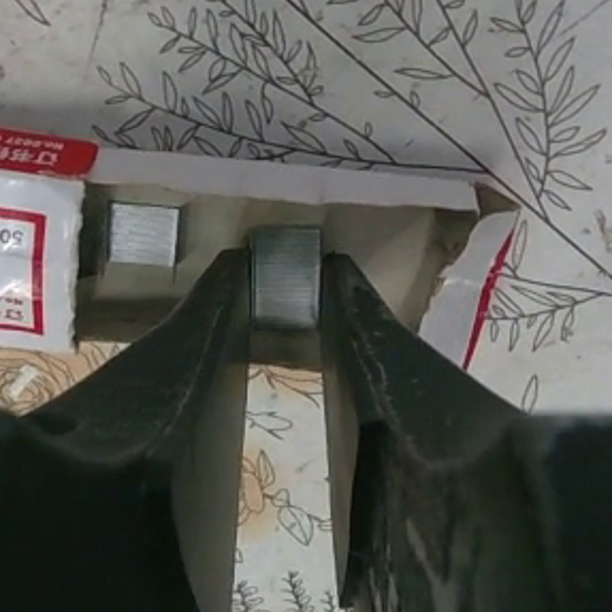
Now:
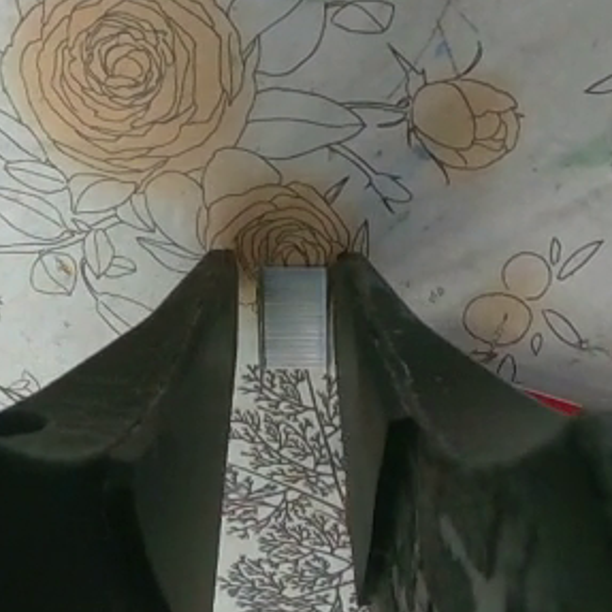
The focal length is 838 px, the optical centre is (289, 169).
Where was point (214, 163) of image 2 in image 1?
out of view
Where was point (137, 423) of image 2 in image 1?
on the gripper
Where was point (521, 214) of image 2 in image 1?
out of view
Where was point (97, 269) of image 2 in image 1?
out of view
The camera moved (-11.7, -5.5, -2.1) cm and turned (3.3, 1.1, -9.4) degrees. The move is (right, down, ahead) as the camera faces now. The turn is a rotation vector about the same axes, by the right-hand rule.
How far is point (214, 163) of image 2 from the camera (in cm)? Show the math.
In image 1: out of view, so can't triangulate
Depth ≈ 14.5 cm
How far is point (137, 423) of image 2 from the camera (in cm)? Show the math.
In image 1: it moves with the camera, so can't triangulate
Depth ≈ 7.4 cm
